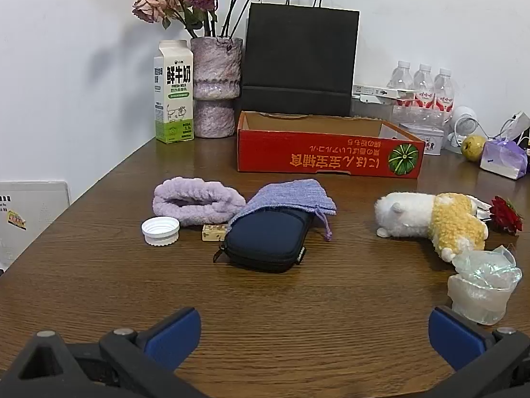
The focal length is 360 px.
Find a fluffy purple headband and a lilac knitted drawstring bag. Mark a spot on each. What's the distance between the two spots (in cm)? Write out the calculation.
Fluffy purple headband: at (194, 201), depth ≈ 37.7 cm
Lilac knitted drawstring bag: at (285, 199), depth ≈ 38.3 cm
Offset in the image plane ≈ 10.1 cm
Depth offset = 38.3 − 37.7 = 0.6 cm
Total distance = √(offset in the image plane² + depth offset²) = √(10.1² + 0.6²) = 10.1 cm
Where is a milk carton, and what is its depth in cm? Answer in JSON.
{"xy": [174, 91], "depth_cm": 70.0}
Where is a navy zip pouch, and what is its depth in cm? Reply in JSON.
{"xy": [264, 239], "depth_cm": 32.5}
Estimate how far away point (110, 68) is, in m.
0.787
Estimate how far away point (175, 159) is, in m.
0.633
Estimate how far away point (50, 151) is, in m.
0.848
